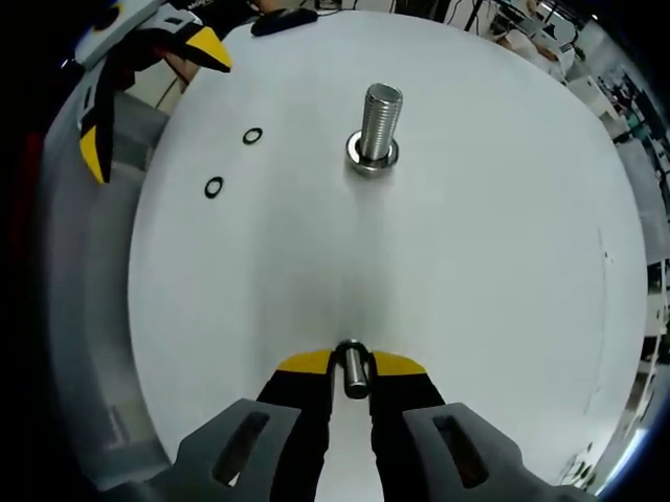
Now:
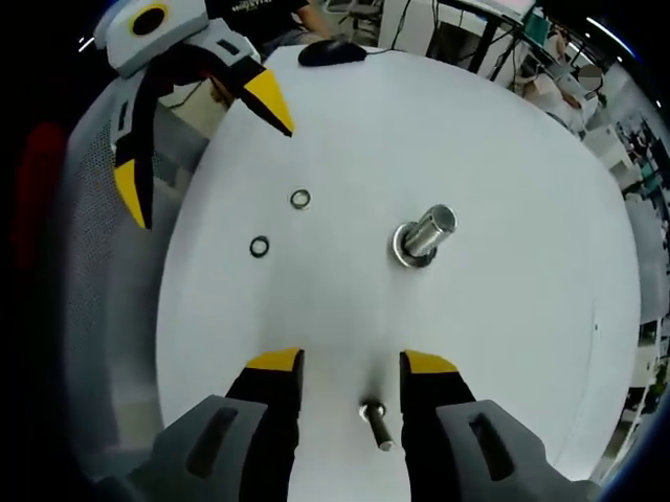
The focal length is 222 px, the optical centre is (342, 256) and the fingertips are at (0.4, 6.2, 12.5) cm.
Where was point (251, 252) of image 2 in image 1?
[206, 194]
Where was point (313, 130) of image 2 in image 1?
[264, 80]
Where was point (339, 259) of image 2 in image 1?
[293, 180]
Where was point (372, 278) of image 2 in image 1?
[330, 193]
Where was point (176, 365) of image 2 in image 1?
[150, 337]
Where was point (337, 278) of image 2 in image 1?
[292, 199]
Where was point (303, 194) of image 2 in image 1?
[255, 131]
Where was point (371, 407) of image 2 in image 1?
[345, 350]
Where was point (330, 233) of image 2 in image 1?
[282, 158]
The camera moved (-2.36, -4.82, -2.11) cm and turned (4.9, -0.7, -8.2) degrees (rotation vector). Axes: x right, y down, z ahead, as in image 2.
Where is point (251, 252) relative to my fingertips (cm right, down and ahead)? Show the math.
In image 1: (206, 194)
Lens distortion: too large to triangulate
Depth by eye ~ 17.7 cm
Right of the camera ~ -7.7 cm
Down from the camera ~ -0.3 cm
Offset = (right, down, depth) - fingertips = (-7.7, -0.3, 17.7) - (0.4, 6.2, 12.5) = (-8.1, -6.5, 5.2) cm
Would the fingertips close on that exact spot? no
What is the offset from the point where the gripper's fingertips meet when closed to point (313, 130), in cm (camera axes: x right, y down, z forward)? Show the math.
In image 1: (264, 80)
Lens distortion: too large to triangulate
Depth by eye ~ 21.2 cm
Right of the camera ~ -3.1 cm
Down from the camera ~ -13.7 cm
Offset = (right, down, depth) - fingertips = (-3.1, -13.7, 21.2) - (0.4, 6.2, 12.5) = (-3.5, -19.9, 8.7) cm
Would the fingertips close on that exact spot? no
